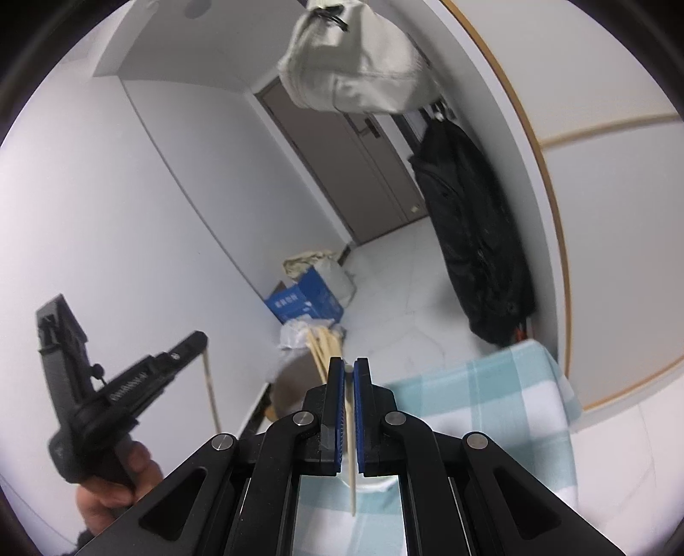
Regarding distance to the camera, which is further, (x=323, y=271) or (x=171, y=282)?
(x=323, y=271)

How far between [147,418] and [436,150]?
4.139 feet

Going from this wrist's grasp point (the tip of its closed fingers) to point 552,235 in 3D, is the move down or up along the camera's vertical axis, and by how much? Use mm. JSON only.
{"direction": "up", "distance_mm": 104}

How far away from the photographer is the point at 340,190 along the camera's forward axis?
2.440 meters

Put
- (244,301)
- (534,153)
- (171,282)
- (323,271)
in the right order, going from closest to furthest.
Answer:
1. (534,153)
2. (171,282)
3. (244,301)
4. (323,271)

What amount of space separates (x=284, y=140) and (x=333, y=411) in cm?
270.0

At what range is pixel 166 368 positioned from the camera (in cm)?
15.2

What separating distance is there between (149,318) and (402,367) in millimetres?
1110

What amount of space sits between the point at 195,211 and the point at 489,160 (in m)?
1.460

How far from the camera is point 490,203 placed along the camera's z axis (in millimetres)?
363

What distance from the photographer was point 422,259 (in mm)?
1719

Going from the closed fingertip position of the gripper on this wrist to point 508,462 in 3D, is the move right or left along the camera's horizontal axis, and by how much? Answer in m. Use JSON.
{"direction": "right", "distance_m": 0.045}

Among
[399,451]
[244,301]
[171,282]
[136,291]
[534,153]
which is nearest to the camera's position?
[399,451]

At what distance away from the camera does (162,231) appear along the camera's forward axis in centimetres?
104.6

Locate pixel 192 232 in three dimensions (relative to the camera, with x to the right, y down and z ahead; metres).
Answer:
(-0.852, -0.348, 1.212)

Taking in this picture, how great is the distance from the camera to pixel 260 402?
4.086ft

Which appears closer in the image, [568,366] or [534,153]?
[534,153]

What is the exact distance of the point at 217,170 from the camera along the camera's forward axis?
4.833 ft

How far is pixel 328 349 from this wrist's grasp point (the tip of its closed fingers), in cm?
14.6

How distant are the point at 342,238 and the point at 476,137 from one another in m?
2.389

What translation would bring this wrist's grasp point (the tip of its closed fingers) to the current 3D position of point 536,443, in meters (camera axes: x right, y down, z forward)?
(0.205, 0.125, 0.075)

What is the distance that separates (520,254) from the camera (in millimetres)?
400

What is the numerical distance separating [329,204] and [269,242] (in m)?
1.017

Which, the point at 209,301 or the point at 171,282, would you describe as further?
the point at 209,301

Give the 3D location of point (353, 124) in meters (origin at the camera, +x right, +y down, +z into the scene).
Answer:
(0.026, -1.553, 2.010)

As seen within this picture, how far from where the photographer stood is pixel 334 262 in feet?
5.589

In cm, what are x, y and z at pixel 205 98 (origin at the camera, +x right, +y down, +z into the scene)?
(-120.5, -165.3, 148.1)
